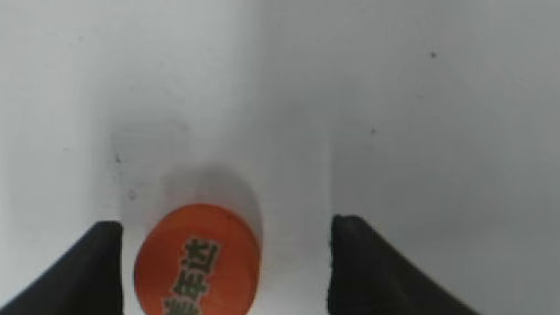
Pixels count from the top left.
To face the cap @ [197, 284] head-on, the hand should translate 7 mm left and 3 mm down.
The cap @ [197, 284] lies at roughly 118 mm from the camera.
